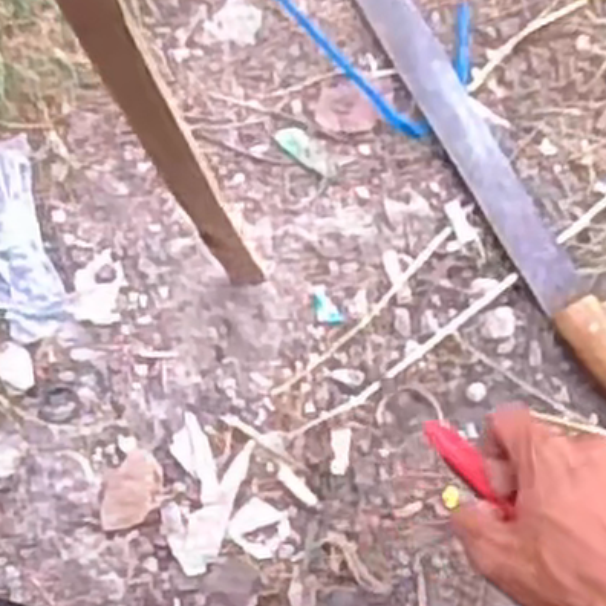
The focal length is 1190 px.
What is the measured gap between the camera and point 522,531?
519 millimetres

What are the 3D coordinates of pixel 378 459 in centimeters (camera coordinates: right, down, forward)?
(4.5, 9.3, 70.4)

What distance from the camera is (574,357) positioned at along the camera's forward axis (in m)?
0.701

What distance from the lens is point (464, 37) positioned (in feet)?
2.470

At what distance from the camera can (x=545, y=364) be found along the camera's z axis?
2.324 feet

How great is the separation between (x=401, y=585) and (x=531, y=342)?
162 mm

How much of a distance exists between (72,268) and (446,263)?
0.224 metres

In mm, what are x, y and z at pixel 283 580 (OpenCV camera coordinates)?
(-11, 162, 686)

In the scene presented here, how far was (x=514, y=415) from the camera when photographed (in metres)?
0.554

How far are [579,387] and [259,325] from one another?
19.1 centimetres

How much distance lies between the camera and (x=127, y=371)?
0.702 metres

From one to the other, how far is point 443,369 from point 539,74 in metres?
0.193

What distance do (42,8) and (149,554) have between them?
33.4 cm

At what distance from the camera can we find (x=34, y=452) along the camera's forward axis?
0.688 m

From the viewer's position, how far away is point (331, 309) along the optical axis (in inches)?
28.03

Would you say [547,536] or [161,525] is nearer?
[547,536]

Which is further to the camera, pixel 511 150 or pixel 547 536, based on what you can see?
pixel 511 150

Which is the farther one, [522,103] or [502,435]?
[522,103]

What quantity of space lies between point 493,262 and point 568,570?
257mm

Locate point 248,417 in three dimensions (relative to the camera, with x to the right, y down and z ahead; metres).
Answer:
(-0.032, 0.067, 0.701)

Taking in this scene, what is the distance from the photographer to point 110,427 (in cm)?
69.3
